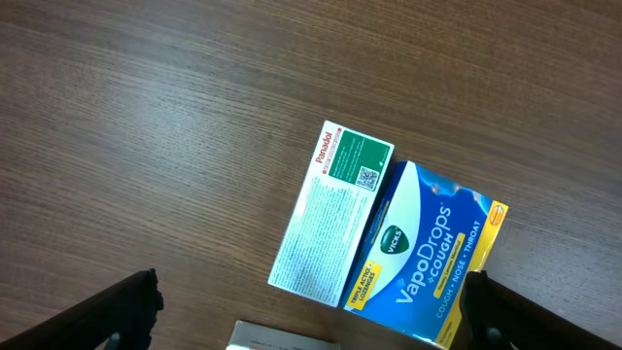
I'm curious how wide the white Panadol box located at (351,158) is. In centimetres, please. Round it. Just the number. 5
